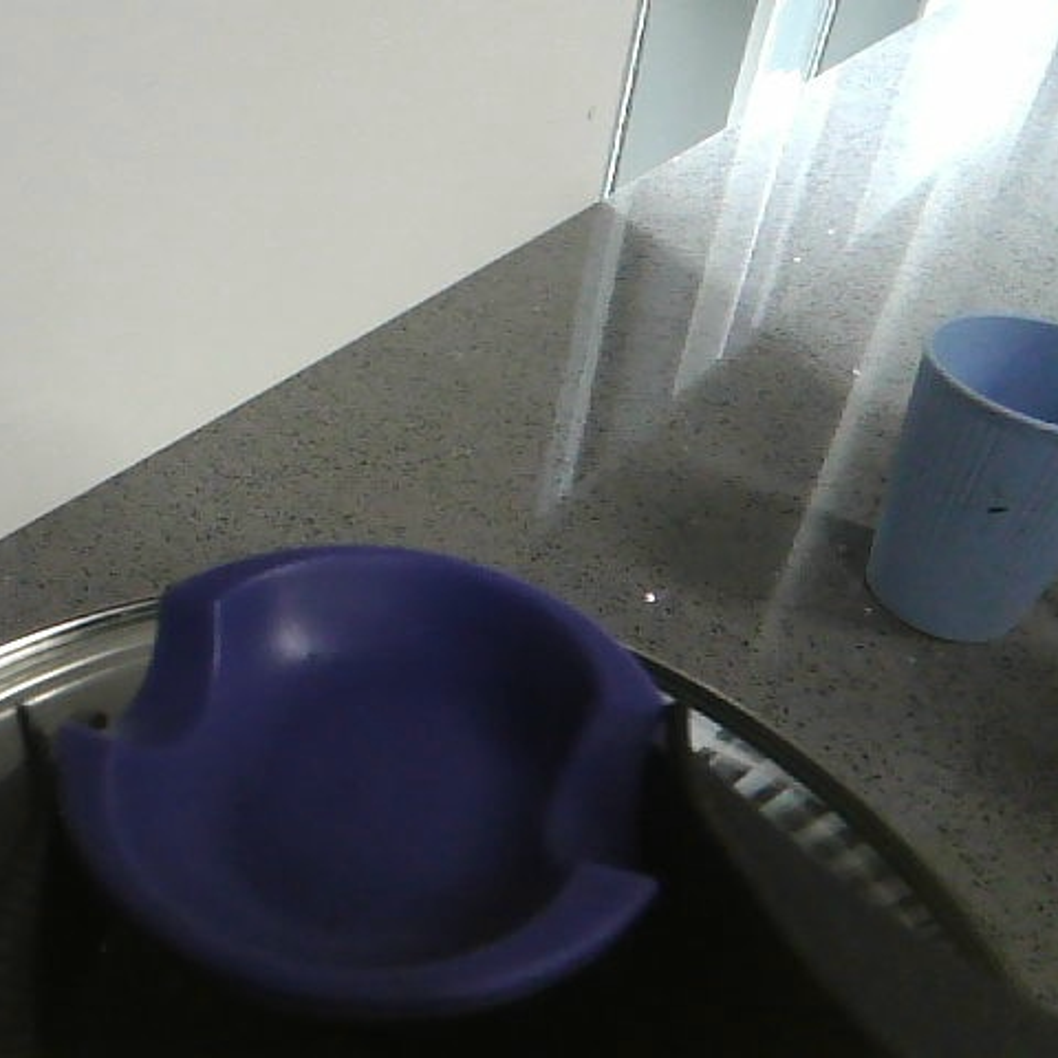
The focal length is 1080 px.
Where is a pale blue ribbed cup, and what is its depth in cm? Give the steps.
Location: (975, 538)
Opposite edges: (952, 638), (1028, 318)
Size in the image = √((1028 - 952)² + (638 - 318)²) = 329 px
True size ≈ 12.1 cm
Depth = focal length · true size / size in the image = 1080 · 12.1 / 329 = 39.7 cm
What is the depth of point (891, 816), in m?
0.342
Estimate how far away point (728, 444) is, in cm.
50.0
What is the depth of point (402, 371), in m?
0.532
